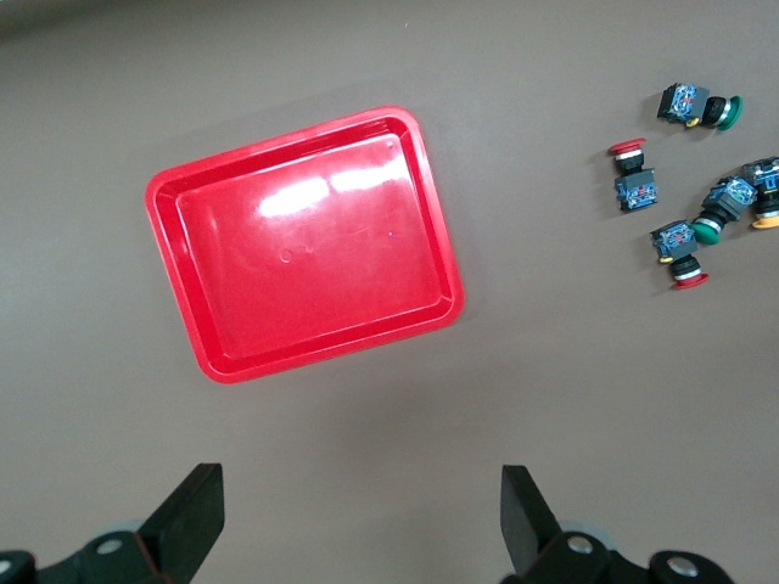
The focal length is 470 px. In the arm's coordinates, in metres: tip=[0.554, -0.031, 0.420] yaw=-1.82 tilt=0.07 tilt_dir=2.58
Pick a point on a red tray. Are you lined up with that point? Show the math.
Red tray: pixel (304, 243)
Where the gripper would land: (392, 294)
Gap right in the picture ≈ -0.106 m
Gap up in the picture ≈ 0.064 m
Picture right, in the arm's axes = (cos(yaw), sin(yaw)) = (cos(-1.82), sin(-1.82)) = (-0.247, -0.969)
Picture up, in the arm's axes = (-sin(yaw), cos(yaw)) = (0.969, -0.247)
Move = gap right × picture right + gap up × picture up = -0.106 × (-0.247, -0.969) + 0.064 × (0.969, -0.247) = (0.088, 0.087) m
New position = tip + move = (0.554, -0.031) + (0.088, 0.087) = (0.642, 0.056) m
Length of the move = √(0.088² + 0.087²) = 0.124 m
Lined up (within 0.02 m)? 0.124 ≥ 0.02, so no
